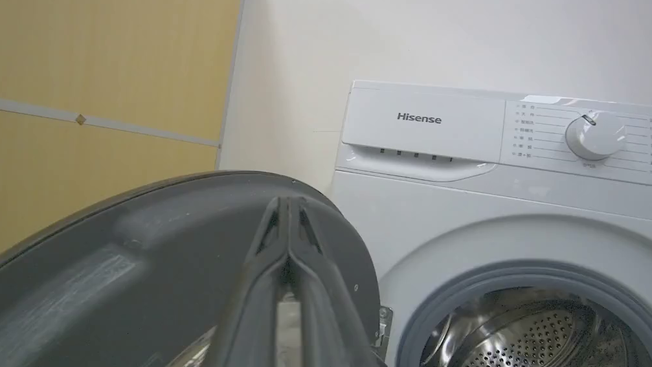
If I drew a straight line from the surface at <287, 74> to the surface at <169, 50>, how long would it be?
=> 376 mm.
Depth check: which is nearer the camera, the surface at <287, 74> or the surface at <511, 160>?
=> The surface at <511, 160>.
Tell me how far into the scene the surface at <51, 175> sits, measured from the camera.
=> 567 mm.
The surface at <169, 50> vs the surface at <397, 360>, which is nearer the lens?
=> The surface at <397, 360>.
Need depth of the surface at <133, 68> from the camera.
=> 712 mm.
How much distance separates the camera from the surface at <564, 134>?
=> 414 mm.
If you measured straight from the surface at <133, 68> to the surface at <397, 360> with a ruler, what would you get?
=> 813 mm.
